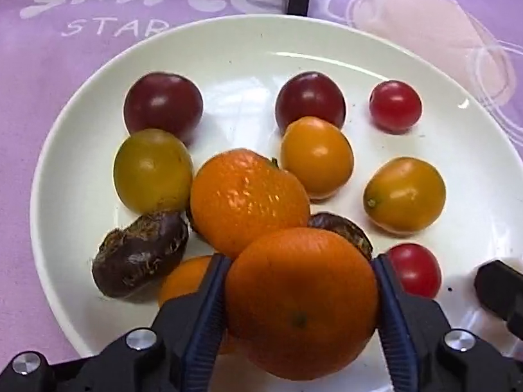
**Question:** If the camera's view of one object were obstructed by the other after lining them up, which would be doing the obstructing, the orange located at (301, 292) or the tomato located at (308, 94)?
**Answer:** the orange

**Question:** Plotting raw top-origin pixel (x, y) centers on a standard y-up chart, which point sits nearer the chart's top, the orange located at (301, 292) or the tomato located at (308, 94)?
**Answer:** the orange

